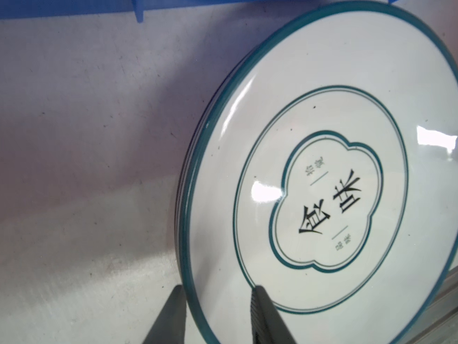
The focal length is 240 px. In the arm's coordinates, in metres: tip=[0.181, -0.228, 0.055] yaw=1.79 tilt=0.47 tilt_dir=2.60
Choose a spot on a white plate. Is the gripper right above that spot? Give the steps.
White plate: at (327, 181)
Going straight down, the gripper lands at: (205, 281)
Error right in the picture ≈ 0.079 m
Error up in the picture ≈ 0.037 m
Picture right, in the arm's axes = (cos(yaw), sin(yaw)) = (cos(1.79), sin(1.79)) = (-0.217, 0.976)
Picture up, in the arm's axes = (-sin(yaw), cos(yaw)) = (-0.976, -0.217)
Move = error right · picture right + error up · picture up = 0.079 · (-0.217, 0.976) + 0.037 · (-0.976, -0.217) = (-0.053, 0.069) m
New position = tip + move = (0.181, -0.228) + (-0.053, 0.069) = (0.128, -0.159) m
Distance to move = √((-0.053)² + 0.069²) = 0.087 m
Lined up (within 0.02 m)? 0.087 ≥ 0.02, so no
